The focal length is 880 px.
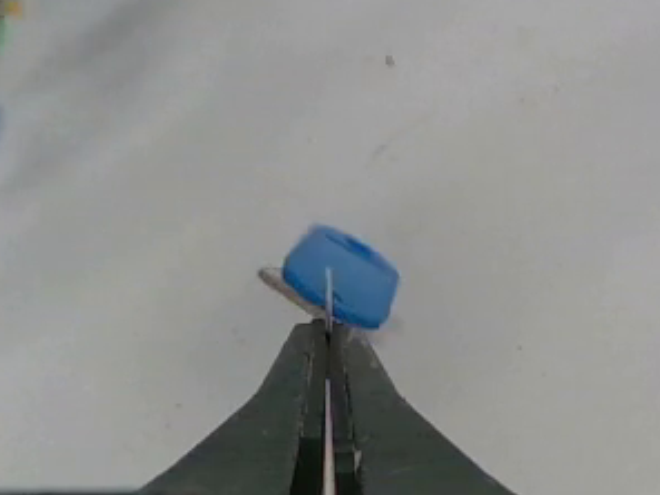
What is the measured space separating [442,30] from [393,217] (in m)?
0.083

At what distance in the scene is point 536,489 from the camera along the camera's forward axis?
1.138 ft

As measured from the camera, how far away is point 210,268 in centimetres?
33.9

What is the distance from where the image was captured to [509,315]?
13.94 inches

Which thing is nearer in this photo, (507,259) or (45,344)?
(45,344)

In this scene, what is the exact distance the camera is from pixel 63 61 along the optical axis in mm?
339

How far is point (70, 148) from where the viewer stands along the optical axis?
1.102ft

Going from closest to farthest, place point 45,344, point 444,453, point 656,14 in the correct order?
1. point 444,453
2. point 45,344
3. point 656,14

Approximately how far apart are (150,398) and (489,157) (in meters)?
0.167

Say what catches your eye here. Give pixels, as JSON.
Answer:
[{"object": "blue-headed key", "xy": [342, 279]}]

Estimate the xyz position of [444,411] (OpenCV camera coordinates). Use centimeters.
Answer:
(4.5, 6.5, 34.5)

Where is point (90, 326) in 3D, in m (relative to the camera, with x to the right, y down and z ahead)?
(-0.090, 0.030, 0.330)

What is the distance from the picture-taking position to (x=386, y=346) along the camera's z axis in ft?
1.128

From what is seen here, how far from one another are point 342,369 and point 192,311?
22.6 centimetres

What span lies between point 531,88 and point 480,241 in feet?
0.231

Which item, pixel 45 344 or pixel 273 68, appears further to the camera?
pixel 273 68

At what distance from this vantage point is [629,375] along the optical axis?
35.8 cm

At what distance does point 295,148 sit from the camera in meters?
0.350
